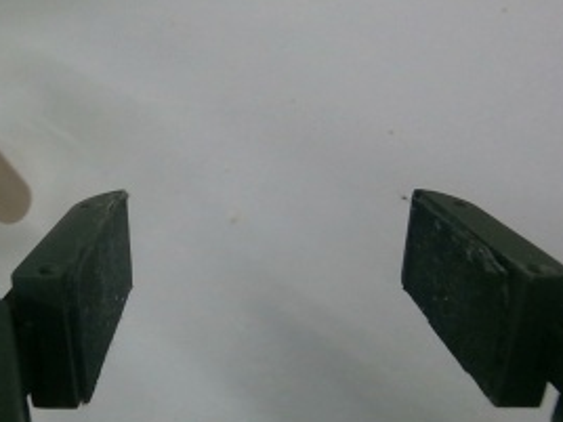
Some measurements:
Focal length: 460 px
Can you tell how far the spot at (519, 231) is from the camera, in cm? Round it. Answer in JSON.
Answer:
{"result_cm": 17}
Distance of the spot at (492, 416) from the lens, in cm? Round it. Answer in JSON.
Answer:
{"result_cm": 14}
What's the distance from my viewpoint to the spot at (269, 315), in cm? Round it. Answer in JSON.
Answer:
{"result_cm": 16}
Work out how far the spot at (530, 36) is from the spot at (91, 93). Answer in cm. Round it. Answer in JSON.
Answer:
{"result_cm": 23}
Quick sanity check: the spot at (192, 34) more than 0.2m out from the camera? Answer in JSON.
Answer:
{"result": true}
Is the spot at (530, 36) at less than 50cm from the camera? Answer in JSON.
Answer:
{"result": true}
